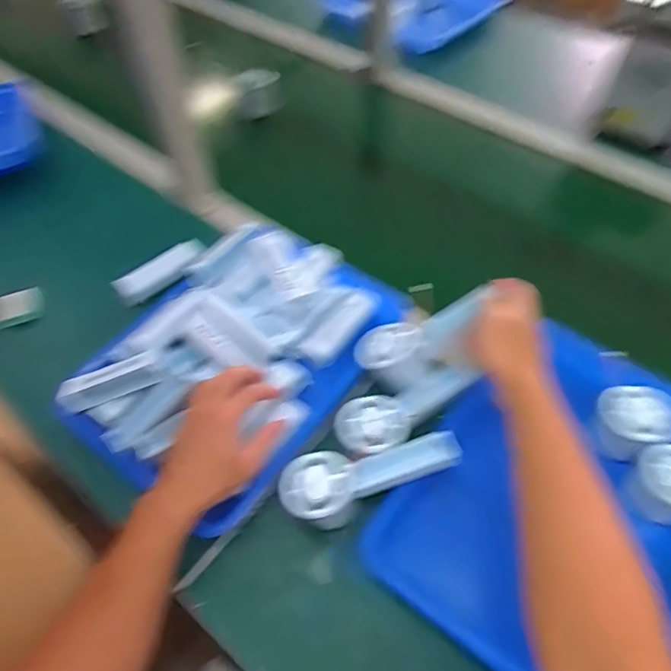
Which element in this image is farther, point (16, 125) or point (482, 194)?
point (482, 194)

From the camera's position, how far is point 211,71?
144.3 cm

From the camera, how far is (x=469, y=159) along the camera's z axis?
1048 millimetres

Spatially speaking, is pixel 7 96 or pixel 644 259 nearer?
pixel 7 96

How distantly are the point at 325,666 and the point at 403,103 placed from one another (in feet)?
2.988

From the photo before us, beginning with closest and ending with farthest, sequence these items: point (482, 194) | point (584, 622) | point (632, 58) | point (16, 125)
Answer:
point (584, 622)
point (632, 58)
point (16, 125)
point (482, 194)

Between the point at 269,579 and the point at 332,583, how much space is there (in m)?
0.057

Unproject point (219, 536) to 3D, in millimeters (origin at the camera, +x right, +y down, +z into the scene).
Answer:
(-109, 189, 492)

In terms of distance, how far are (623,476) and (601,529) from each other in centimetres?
20.0

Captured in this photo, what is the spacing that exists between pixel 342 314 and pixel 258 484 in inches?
8.50

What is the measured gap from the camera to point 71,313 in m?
0.664

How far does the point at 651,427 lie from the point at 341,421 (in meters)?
0.286

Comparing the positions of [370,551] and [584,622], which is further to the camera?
[370,551]

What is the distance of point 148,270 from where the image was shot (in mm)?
676

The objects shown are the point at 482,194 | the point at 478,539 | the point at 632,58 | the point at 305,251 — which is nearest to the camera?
the point at 478,539

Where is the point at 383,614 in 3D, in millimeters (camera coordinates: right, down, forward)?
(41, 235, 442)

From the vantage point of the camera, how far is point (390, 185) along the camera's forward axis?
1083 millimetres

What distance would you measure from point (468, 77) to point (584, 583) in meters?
1.010

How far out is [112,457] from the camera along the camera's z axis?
20.48 inches

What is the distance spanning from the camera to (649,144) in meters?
0.836

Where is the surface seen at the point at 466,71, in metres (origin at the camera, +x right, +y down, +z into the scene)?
(0.269, -0.540, 1.074)

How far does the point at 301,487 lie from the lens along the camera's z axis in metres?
0.463

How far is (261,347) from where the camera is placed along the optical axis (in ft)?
1.885
